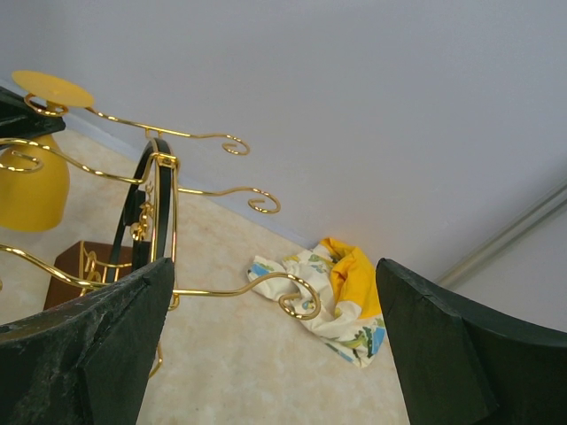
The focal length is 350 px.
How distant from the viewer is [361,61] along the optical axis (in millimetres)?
572

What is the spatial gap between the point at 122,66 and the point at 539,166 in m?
0.792

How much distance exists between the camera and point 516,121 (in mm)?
595

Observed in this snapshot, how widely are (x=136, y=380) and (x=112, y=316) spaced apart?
30 millimetres

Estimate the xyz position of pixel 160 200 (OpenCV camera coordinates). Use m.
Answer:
(-0.097, -0.012, 0.274)

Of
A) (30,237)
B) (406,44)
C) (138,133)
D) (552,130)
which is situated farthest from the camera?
(138,133)

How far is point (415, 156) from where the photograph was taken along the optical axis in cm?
65.7

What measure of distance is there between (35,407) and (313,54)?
0.602m

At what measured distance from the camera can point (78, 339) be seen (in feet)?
0.255

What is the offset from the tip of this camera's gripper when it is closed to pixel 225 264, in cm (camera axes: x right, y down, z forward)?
(-10.3, 7.0, 49.5)

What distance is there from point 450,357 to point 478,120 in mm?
631

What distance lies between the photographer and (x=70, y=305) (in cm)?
9.1

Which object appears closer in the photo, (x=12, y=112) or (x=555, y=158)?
(x=12, y=112)

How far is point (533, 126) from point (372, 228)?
34.9 centimetres

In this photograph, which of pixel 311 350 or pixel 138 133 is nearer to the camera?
pixel 311 350

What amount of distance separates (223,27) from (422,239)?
584mm

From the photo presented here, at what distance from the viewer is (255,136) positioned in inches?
26.83

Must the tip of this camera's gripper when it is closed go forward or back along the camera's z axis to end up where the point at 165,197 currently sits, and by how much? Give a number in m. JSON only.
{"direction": "forward", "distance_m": 0.129}

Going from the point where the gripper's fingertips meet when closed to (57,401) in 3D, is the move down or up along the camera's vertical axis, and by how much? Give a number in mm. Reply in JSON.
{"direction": "down", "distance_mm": 18}

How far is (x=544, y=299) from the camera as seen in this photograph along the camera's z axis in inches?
23.28

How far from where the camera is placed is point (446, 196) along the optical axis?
69.9 cm

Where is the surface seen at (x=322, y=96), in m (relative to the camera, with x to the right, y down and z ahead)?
(0.070, -0.211, 0.617)

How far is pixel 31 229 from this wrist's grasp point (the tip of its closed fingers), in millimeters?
407

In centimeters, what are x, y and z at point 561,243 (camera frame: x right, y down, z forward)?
(49.7, 4.9, 61.4)

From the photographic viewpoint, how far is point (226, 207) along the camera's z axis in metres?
0.753

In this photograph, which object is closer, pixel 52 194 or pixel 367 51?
pixel 52 194

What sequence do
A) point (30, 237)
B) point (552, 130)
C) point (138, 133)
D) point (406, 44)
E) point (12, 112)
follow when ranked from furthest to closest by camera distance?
1. point (138, 133)
2. point (552, 130)
3. point (406, 44)
4. point (30, 237)
5. point (12, 112)
